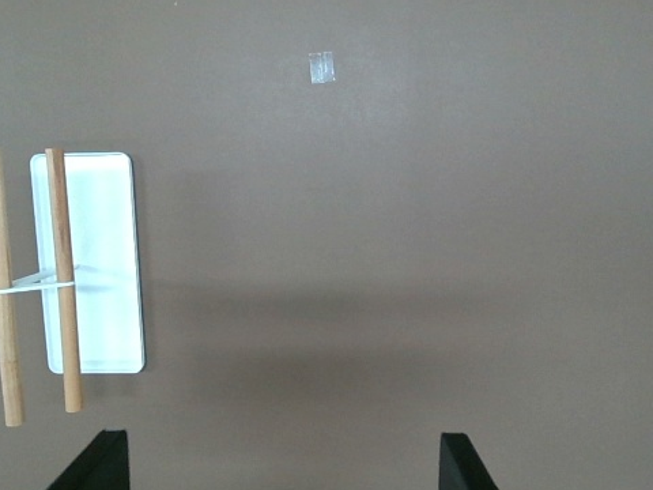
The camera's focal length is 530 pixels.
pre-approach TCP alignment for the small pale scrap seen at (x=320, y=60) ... Right: 1.0 centimetres, then up: 21.4 centimetres
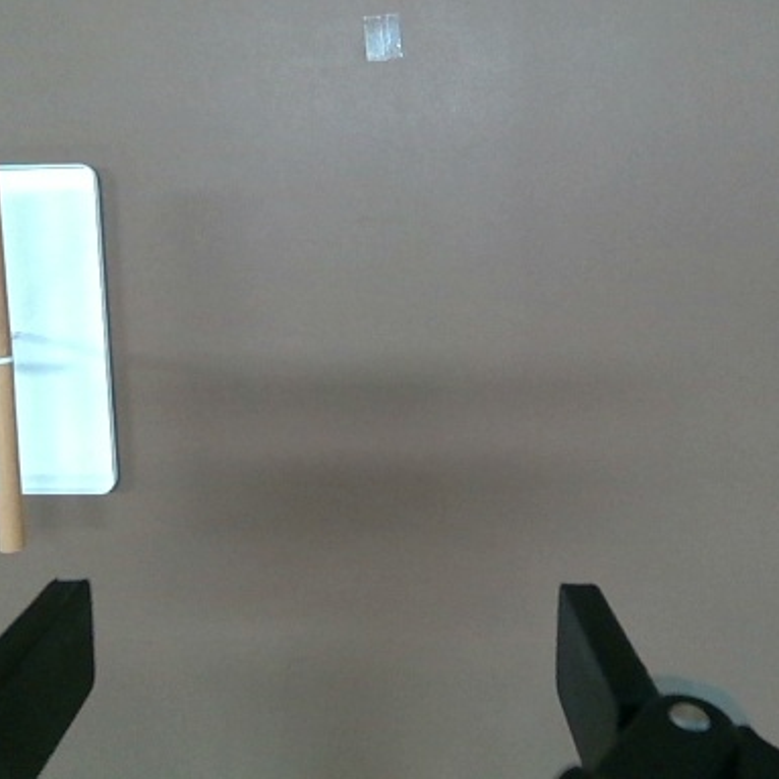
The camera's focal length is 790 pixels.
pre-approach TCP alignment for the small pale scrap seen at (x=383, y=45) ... Right: 1.3 centimetres, then up: 20.2 centimetres
